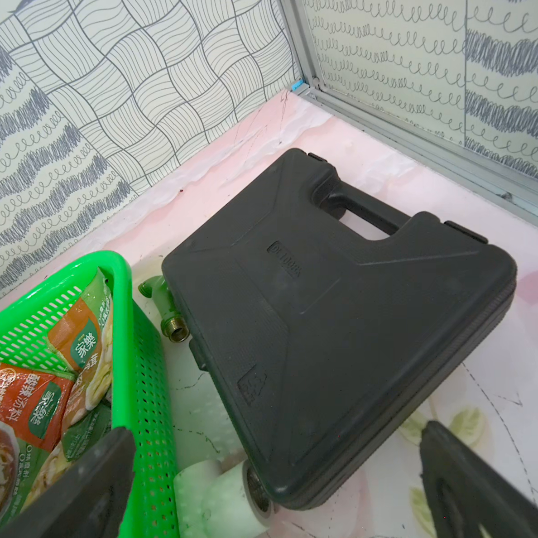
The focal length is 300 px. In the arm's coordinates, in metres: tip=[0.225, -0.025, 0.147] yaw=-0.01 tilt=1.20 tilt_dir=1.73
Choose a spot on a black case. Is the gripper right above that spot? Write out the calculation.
Black case: pixel (332, 321)
Going straight down, the gripper lands at: (360, 492)
Offset right in the picture ≈ 0.008 m, ignoring height (the point only appears left of the landing spot because of the viewpoint)
Offset up in the picture ≈ 0.077 m
Picture right, in the arm's axes = (cos(yaw), sin(yaw)) = (cos(-0.01), sin(-0.01)) = (1.000, -0.010)
Picture up, in the arm's axes = (-sin(yaw), cos(yaw)) = (0.010, 1.000)
Move = offset right × picture right + offset up × picture up = 0.008 × (1.000, -0.010) + 0.077 × (0.010, 1.000) = (0.009, 0.077) m
Target = tip + move = (0.225, -0.025) + (0.009, 0.077) = (0.234, 0.052) m
Distance to move = √(0.009² + 0.077²) = 0.078 m
Lined up (within 0.02 m)? 0.078 ≥ 0.02, so no
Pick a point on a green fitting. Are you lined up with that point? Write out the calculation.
Green fitting: pixel (154, 287)
Going straight down, the gripper lands at: (360, 492)
Offset right in the picture ≈ -0.203 m
Offset up in the picture ≈ 0.189 m
Picture right, in the arm's axes = (cos(yaw), sin(yaw)) = (cos(-0.01), sin(-0.01)) = (1.000, -0.010)
Picture up, in the arm's axes = (-sin(yaw), cos(yaw)) = (0.010, 1.000)
Move = offset right × picture right + offset up × picture up = -0.203 × (1.000, -0.010) + 0.189 × (0.010, 1.000) = (-0.201, 0.191) m
Target = tip + move = (0.225, -0.025) + (-0.201, 0.191) = (0.024, 0.166) m
Distance to move = √((-0.201)² + 0.191²) = 0.277 m
Lined up (within 0.02 m)? 0.277 ≥ 0.02, so no
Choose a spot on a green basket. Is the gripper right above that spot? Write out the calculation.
Green basket: pixel (9, 340)
Going straight down, the gripper lands at: (360, 492)
Offset right in the picture ≈ -0.323 m
Offset up in the picture ≈ 0.122 m
Picture right, in the arm's axes = (cos(yaw), sin(yaw)) = (cos(-0.01), sin(-0.01)) = (1.000, -0.010)
Picture up, in the arm's axes = (-sin(yaw), cos(yaw)) = (0.010, 1.000)
Move = offset right × picture right + offset up × picture up = -0.323 × (1.000, -0.010) + 0.122 × (0.010, 1.000) = (-0.322, 0.125) m
Target = tip + move = (0.225, -0.025) + (-0.322, 0.125) = (-0.097, 0.100) m
Distance to move = √((-0.322)² + 0.125²) = 0.345 m
Lined up (within 0.02 m)? 0.345 ≥ 0.02, so no
